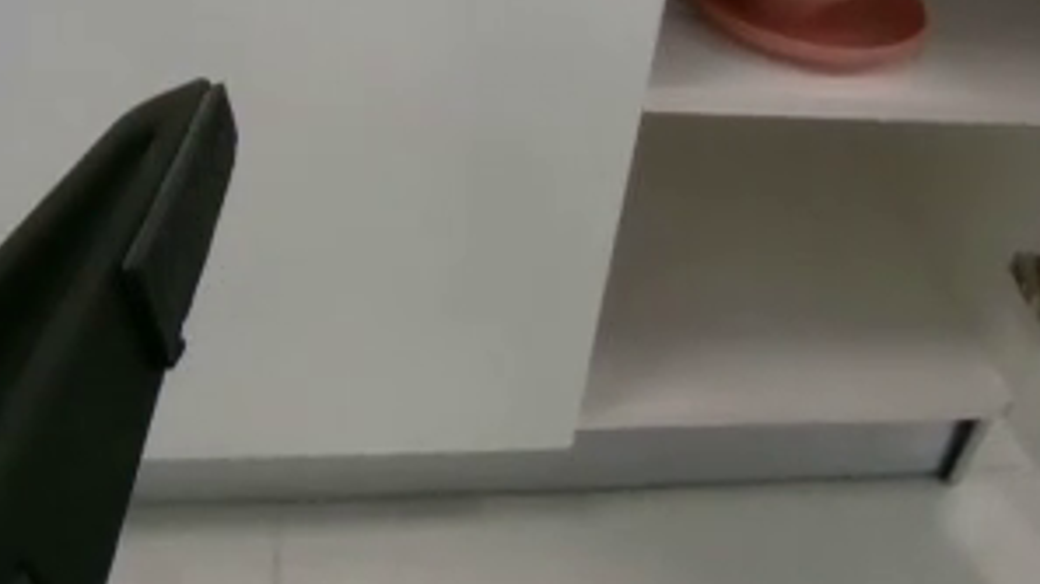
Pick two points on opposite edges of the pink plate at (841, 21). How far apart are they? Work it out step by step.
True size ≈ 14.8 cm
Edge pixels: (700, 13), (924, 26)
Size in pixels = √((924 − 700)² + (26 − 13)²) = 224 px
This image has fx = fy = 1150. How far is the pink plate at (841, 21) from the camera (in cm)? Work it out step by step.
Depth = focal length × true size / size in pixels = 1150 × 14.8 / 224 = 76.0 cm
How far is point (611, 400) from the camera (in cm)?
84.0
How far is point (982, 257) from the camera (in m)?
0.932
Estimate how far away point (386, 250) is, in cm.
68.7
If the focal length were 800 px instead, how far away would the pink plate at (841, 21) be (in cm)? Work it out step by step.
Depth = focal length × true size / size in pixels = 800 × 14.8 / 224 = 52.9 cm
